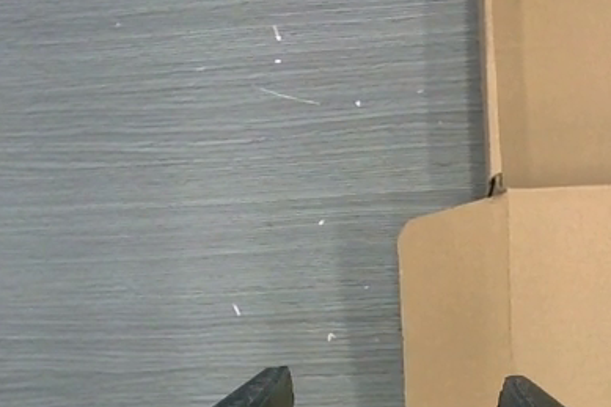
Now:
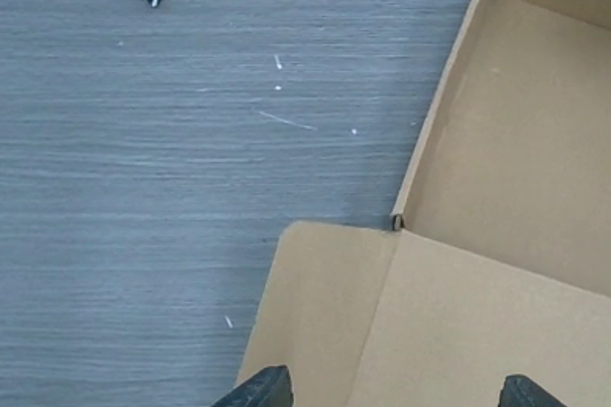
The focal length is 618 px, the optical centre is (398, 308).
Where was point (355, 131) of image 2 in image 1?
[359, 103]
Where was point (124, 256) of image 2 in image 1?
[132, 246]
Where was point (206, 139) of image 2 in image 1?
[207, 120]
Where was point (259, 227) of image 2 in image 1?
[264, 210]
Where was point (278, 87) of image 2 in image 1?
[278, 60]
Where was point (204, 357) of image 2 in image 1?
[214, 346]
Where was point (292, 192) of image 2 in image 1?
[296, 172]
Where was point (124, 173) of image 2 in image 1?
[128, 161]
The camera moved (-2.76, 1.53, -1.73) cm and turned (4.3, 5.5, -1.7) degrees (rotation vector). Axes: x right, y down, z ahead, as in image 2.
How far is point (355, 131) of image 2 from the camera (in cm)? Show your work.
Same point in image 1: (359, 103)
Lens distortion: small
Without the rotation = (359, 103) rotated by (-4.3, -5.5, 1.7) degrees = (306, 150)
Shift in x = 306 - 355 = -49 px
Pixels from centre = 306 - 398 = -92 px
Depth = (focal length * move right - pixels from centre * move ahead) / shift = (618 * (-2.76) - (-92) * (-1.73)) / (-49) = (-1705.68 - 159.16) / (-49) = -1864.84 / (-49) = 38.1 cm
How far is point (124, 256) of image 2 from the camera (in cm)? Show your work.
Same point in image 1: (132, 246)
Lens distortion: small
Without the rotation = (132, 246) rotated by (-4.3, -5.5, 1.7) degrees = (61, 282)
Shift in x = 61 - 124 = -63 px
Pixels from centre = 61 - 398 = -337 px
Depth = (focal length * move right - pixels from centre * move ahead) / shift = (618 * (-2.76) - (-337) * (-1.73)) / (-63) = (-1705.68 - 583.01) / (-63) = -2288.69 / (-63) = 36.3 cm
